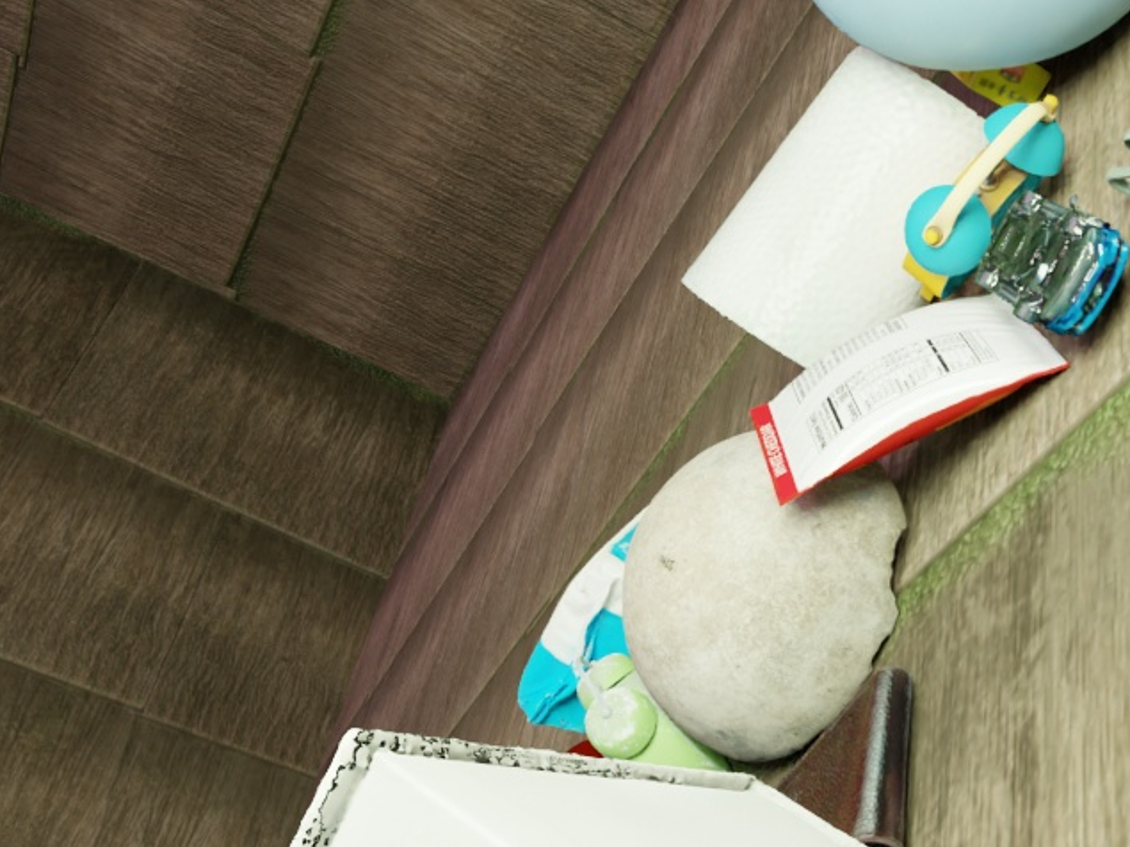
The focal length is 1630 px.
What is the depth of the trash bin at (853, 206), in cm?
92.4
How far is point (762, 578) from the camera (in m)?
0.790
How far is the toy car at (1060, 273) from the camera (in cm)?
72.9
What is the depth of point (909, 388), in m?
0.772
